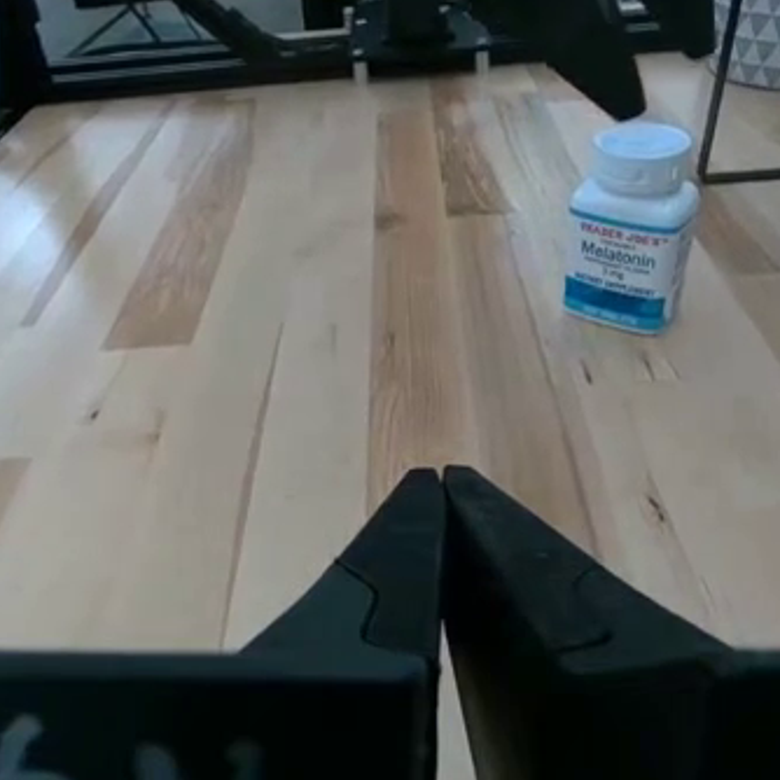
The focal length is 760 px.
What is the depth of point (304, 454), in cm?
30.2
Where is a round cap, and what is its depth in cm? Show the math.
Location: (643, 148)
Endpoints: (596, 157), (687, 157)
Apparent span = 687 - 596 = 91 px
Real span ≈ 3.5 cm
Distance from the camera = focal length × real span / apparent span = 760 × 3.5 / 91 = 29.2 cm
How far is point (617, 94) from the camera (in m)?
0.265
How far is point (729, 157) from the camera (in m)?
0.486
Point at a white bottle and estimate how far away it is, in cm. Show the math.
Location: (636, 199)
Endpoints: (613, 326), (649, 121)
Apparent span = √((649 - 613)² + (326 - 121)²) = 208 px
Real span ≈ 8.9 cm
Distance from the camera = focal length × real span / apparent span = 760 × 8.9 / 208 = 32.5 cm
